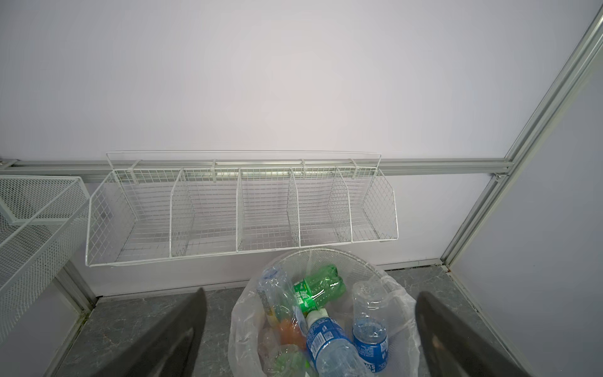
[request] Do you think point (385, 157) or point (57, 36) is closer to the camera?
[reply] Point (57, 36)
[request] Depth to point (139, 65), please. (Unit: cm)
[reply] 35.2 centimeters
[request] Is point (433, 200) more distant from the camera than 30 centimeters? Answer yes or no.
[reply] Yes
[request] is point (415, 169) closer than 100 centimeters to the camera
Answer yes or no.
[reply] Yes
[request] camera to point (138, 199) distance pls
(Unit: cm)
[reply] 47.3 centimeters
